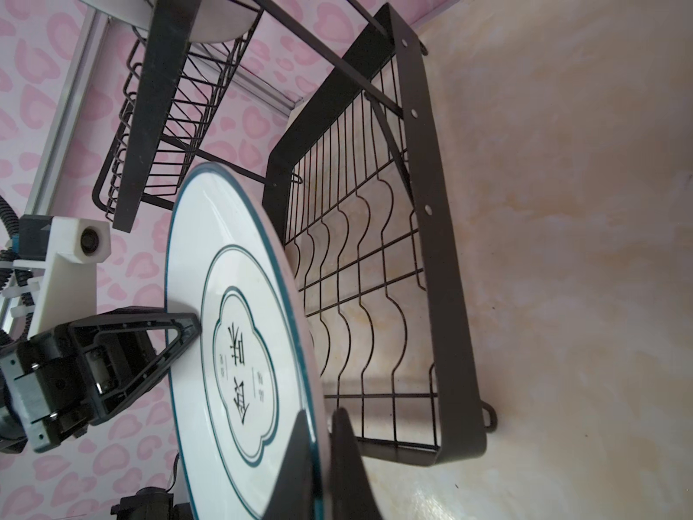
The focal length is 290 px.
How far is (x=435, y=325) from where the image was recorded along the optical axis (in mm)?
183

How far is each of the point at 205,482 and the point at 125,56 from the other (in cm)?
72.6

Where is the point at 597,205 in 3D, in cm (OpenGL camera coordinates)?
(15.5, 3.2, -19.7)

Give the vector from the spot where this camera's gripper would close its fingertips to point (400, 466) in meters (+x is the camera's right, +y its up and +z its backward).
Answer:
(0.053, -0.113, -0.157)

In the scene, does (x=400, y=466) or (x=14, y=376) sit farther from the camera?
(x=400, y=466)

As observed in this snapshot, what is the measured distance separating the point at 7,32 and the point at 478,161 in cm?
78.1

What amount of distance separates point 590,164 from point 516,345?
121 mm

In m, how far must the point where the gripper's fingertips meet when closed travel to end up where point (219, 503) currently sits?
0.132

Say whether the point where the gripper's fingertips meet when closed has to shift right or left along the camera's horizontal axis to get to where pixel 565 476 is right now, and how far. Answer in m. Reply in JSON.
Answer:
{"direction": "right", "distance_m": 0.131}

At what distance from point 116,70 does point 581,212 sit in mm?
771

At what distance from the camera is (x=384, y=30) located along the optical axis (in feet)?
0.972

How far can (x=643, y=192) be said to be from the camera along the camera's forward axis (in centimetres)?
18.4

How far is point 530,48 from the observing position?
0.853 feet

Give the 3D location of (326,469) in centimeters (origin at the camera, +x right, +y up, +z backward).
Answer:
(-0.5, -4.8, -7.0)

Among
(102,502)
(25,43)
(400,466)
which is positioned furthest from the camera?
(102,502)

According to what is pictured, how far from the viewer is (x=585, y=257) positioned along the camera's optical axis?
195mm

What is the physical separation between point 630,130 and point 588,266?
82mm

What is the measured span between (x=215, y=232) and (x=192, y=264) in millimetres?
43

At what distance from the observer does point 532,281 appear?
213 millimetres

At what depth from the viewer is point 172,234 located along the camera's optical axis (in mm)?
184

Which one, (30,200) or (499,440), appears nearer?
(499,440)

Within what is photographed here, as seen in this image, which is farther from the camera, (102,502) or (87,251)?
(102,502)

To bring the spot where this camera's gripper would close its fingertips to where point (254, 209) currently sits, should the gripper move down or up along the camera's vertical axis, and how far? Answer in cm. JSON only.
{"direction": "up", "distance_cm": 6.8}

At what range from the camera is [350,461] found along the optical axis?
71mm

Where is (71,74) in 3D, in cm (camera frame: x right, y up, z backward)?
(-50.1, 31.5, -48.0)

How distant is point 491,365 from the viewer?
21.8cm

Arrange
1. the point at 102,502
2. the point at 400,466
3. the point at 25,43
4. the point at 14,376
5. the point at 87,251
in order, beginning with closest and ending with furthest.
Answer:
the point at 14,376
the point at 87,251
the point at 400,466
the point at 25,43
the point at 102,502
